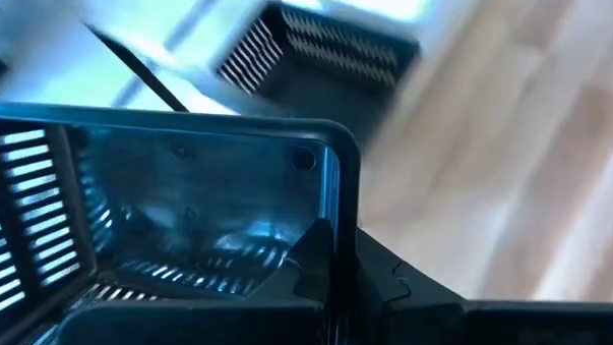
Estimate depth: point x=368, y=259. about 7.5 centimetres
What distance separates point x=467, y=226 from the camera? about 28.6 centimetres
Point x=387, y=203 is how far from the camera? about 31.1 centimetres
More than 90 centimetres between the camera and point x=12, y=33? yes
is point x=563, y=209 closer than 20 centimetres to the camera no
